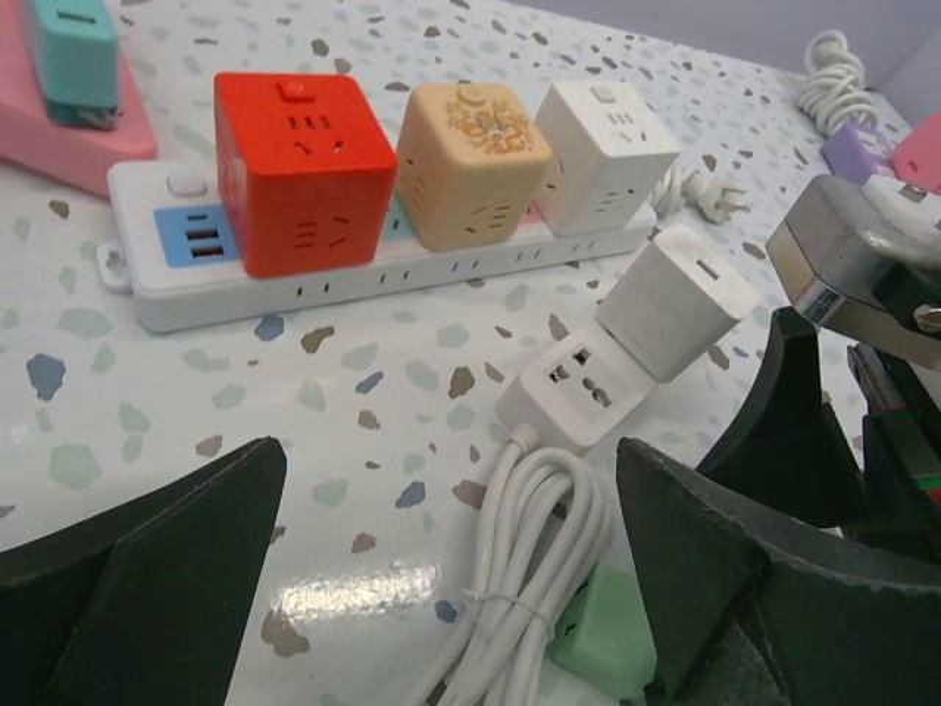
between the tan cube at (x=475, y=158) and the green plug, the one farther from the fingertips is the tan cube.
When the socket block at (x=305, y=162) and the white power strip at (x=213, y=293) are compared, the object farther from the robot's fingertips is the white power strip.
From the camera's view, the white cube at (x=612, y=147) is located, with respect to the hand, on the right.
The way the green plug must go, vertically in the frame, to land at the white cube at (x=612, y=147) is up.
